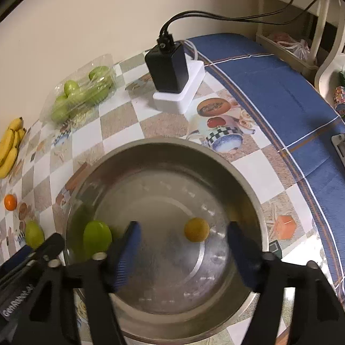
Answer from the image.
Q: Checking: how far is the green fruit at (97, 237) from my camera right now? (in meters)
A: 0.158 meters
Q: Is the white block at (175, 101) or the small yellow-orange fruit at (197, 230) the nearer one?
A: the small yellow-orange fruit
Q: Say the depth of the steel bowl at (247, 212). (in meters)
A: 0.146 meters
